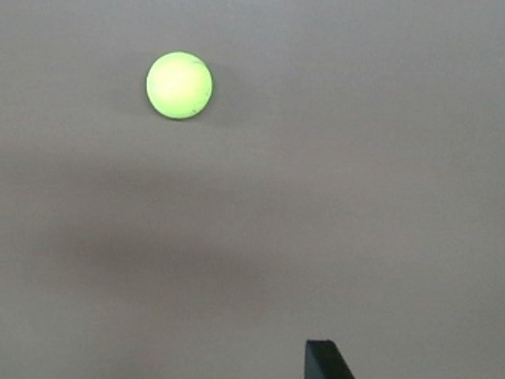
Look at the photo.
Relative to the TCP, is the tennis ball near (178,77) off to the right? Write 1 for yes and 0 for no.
1
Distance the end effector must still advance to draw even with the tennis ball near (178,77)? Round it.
40cm ahead.
